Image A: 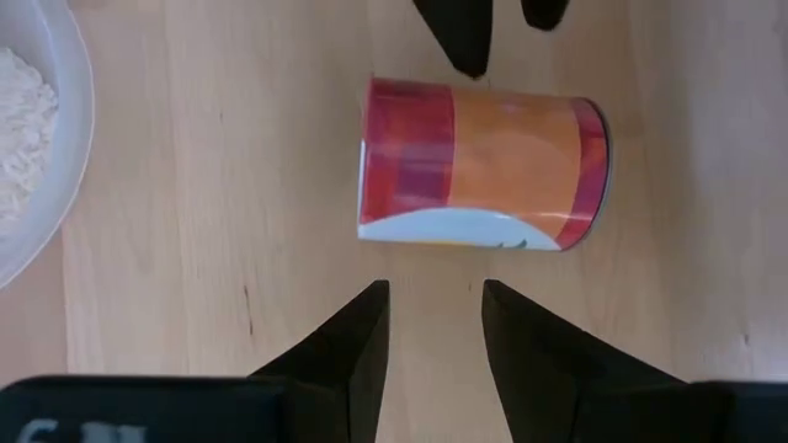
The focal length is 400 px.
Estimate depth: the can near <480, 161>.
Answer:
13.3 centimetres
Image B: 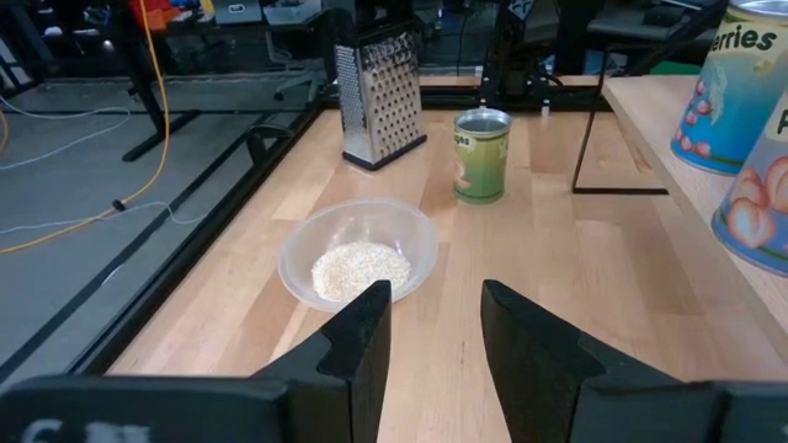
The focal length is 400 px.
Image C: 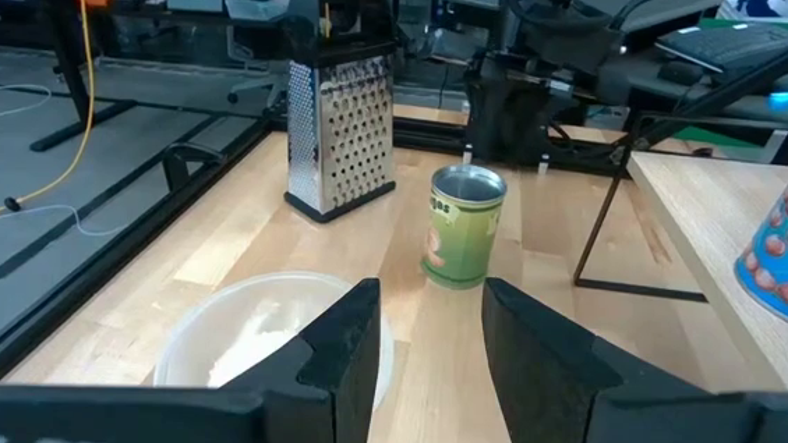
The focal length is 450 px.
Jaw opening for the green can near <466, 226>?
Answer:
5.8 centimetres
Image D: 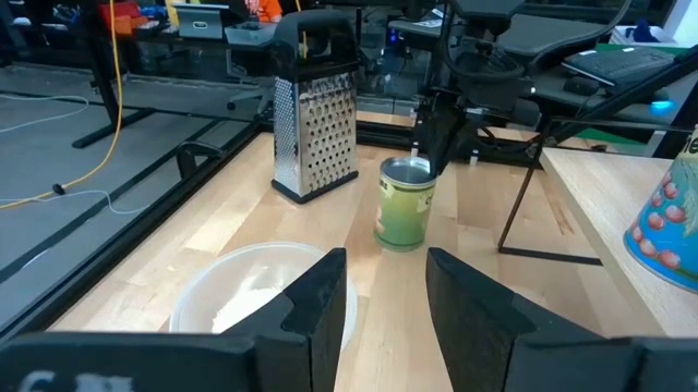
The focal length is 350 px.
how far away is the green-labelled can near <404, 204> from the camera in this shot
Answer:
39.5 centimetres
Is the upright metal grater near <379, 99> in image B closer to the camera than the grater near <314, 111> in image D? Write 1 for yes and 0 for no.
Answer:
0
